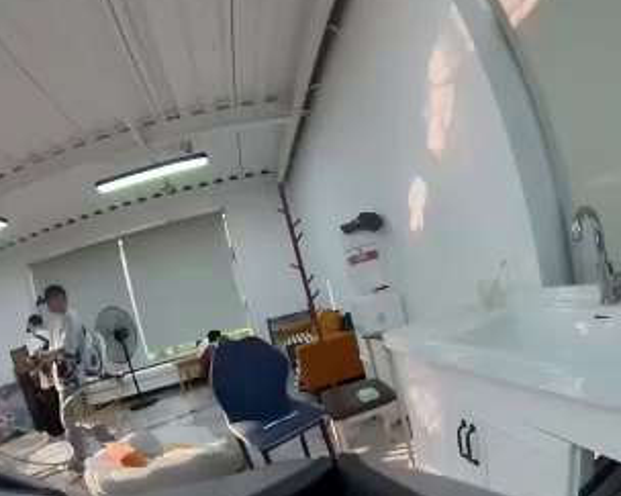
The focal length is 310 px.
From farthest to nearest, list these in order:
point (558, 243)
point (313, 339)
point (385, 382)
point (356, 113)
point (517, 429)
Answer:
point (313, 339)
point (356, 113)
point (385, 382)
point (558, 243)
point (517, 429)

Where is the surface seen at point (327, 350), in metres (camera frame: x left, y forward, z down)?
(-0.138, 2.483, 0.851)

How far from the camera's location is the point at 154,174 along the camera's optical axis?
3.067 meters

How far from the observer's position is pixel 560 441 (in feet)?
1.197

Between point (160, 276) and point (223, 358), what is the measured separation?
299.4 cm

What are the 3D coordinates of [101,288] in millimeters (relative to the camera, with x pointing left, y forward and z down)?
(2896, 3882, 470)

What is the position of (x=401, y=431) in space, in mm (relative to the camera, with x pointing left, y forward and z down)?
(-557, 1649, 1136)

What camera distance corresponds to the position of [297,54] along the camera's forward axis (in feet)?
8.381

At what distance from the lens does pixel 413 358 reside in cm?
86.6

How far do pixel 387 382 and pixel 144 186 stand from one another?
3.851 meters

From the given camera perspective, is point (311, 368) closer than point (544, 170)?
No

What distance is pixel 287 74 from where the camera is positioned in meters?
2.804

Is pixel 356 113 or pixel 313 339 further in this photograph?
pixel 313 339

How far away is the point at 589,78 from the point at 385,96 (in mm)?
1114

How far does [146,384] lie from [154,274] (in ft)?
5.057

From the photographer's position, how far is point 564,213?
0.896 m

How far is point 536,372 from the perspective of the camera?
0.401 m

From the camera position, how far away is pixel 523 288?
944 mm

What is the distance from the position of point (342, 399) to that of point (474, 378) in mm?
978

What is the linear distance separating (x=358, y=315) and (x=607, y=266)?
1463 mm

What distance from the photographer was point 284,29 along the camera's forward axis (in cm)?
223.5

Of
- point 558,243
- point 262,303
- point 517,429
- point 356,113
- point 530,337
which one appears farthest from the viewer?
point 262,303
